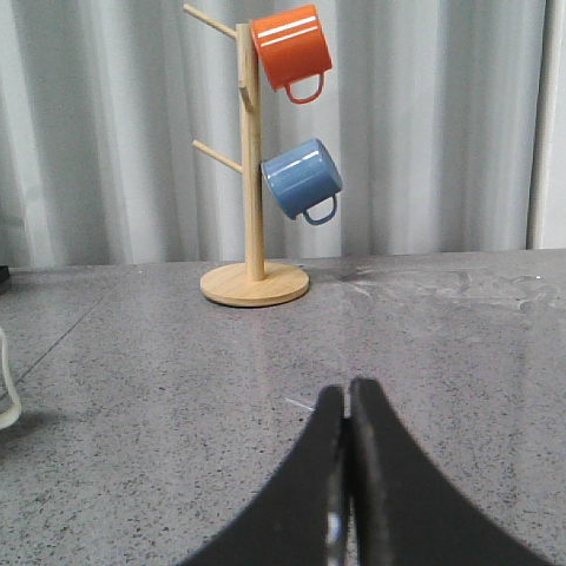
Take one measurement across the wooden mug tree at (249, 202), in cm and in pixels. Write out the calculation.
True span ≈ 27.4 cm
Opposite edges: (239, 24), (256, 305)
Span in pixels = √((256 − 239)² + (305 − 24)²) = 282 px
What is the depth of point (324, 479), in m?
0.079
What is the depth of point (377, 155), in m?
0.774
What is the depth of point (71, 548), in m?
0.297
